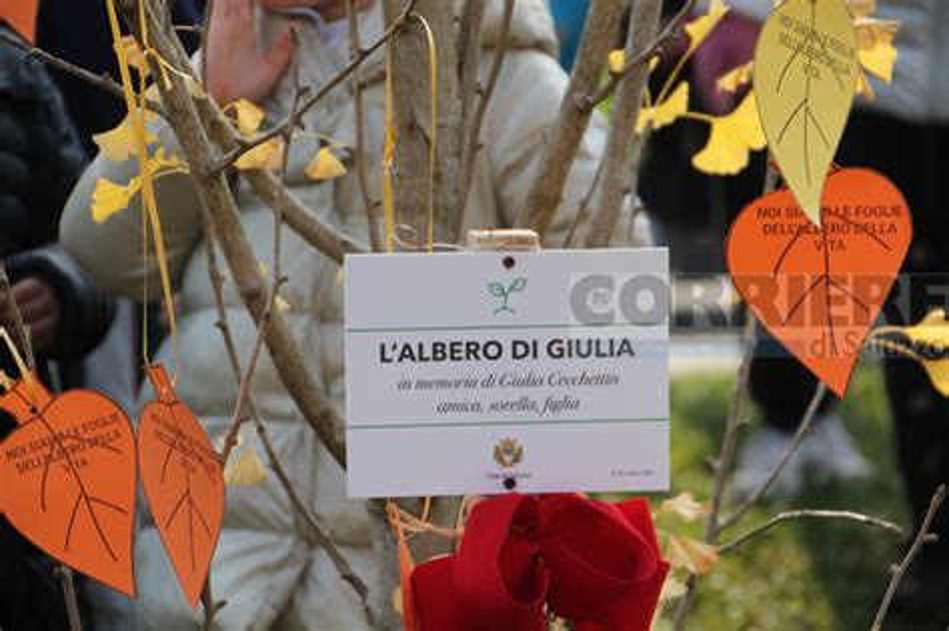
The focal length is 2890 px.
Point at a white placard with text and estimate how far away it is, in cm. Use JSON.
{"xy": [509, 373], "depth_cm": 184.2}
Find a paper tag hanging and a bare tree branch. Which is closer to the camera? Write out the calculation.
Paper tag hanging: pixel (181, 483), depth ≈ 187.1 cm
Bare tree branch: pixel (807, 515), depth ≈ 213.5 cm
Depths: 187.1 < 213.5
Closer: paper tag hanging
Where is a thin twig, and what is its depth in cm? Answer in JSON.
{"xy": [277, 259], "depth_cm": 193.6}
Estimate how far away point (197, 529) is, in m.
1.87
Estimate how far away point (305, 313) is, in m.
2.52
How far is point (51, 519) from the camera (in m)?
1.88
